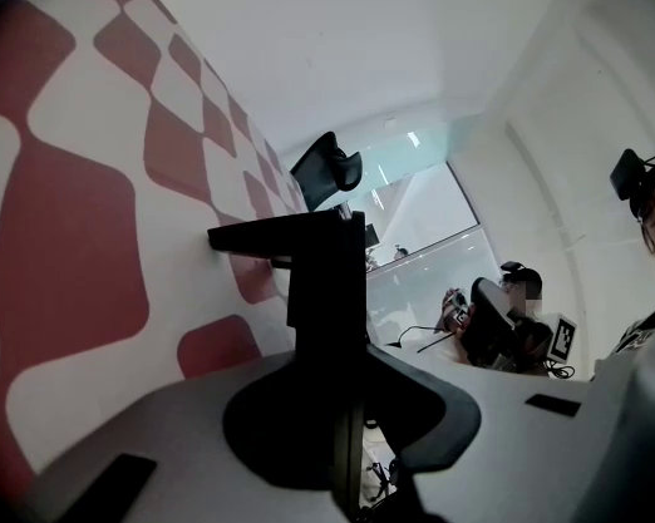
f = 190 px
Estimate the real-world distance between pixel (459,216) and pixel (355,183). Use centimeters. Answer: 188.4cm
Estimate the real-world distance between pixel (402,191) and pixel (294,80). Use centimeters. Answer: 211.7cm
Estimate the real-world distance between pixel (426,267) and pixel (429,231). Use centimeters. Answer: 53.0cm
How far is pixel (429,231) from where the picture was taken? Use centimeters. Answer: 234.5cm
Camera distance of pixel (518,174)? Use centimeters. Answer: 166.8cm
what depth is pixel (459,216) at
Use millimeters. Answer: 2145mm
